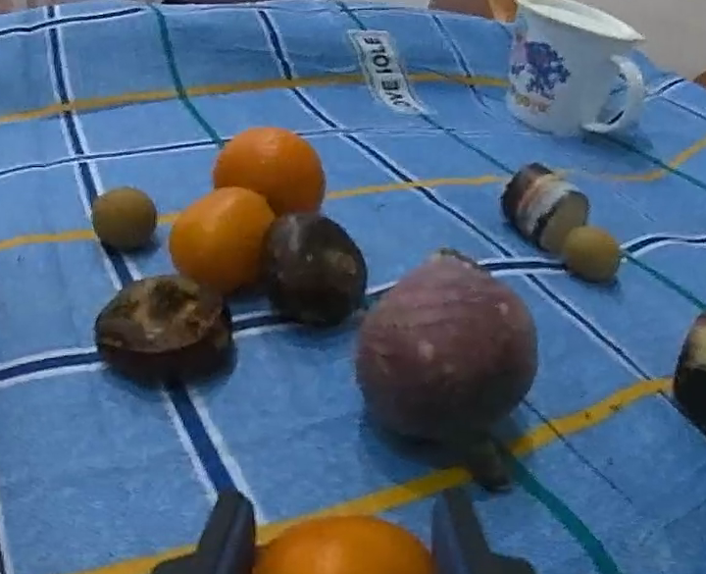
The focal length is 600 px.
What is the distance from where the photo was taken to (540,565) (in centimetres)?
13.4

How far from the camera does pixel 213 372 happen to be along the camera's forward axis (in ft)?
0.583

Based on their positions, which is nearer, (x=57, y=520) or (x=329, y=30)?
(x=57, y=520)

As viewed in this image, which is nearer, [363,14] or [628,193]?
[628,193]

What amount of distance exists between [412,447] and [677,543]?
0.275ft

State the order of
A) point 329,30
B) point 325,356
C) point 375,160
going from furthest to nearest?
point 329,30 > point 375,160 > point 325,356

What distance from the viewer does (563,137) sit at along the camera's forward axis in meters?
0.437

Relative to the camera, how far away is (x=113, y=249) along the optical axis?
0.750 feet

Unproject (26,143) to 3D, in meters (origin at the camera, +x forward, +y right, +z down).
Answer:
(0.305, -0.187, -0.088)

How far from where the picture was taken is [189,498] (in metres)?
0.140

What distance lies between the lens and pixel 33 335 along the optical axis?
0.182 m

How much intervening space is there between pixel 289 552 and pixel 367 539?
0.050 feet

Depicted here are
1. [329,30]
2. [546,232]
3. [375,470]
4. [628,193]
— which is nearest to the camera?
[375,470]

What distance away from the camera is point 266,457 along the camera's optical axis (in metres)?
0.155

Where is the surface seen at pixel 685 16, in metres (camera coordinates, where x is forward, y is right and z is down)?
(2.210, 1.486, -1.266)

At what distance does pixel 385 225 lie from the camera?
10.50 inches

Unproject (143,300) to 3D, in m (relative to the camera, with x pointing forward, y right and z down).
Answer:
(0.171, -0.062, 0.003)

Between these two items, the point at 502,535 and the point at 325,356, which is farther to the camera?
the point at 325,356

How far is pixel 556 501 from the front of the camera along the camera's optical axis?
0.498ft

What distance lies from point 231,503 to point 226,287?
109 mm

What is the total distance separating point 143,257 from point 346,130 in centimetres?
18.1

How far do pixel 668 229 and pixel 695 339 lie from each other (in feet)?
0.524

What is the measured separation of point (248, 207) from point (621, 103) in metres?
0.348
